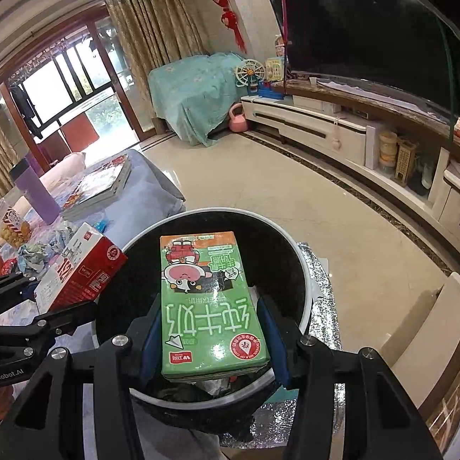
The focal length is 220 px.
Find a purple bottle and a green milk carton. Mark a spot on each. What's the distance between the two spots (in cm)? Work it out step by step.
Purple bottle: at (34, 188), depth: about 38.6 cm
Green milk carton: at (207, 301), depth: about 10.7 cm
Offset across the image: about 45.5 cm
Depth offset = 38.6 - 10.7 = 27.9 cm
Total distance = sqrt(offset across the image^2 + depth offset^2) = sqrt(45.5^2 + 27.9^2) = 53.4 cm
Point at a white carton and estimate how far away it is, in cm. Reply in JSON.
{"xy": [84, 272], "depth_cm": 15.2}
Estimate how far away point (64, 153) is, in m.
2.720
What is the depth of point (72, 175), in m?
1.502
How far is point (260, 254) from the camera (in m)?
0.219
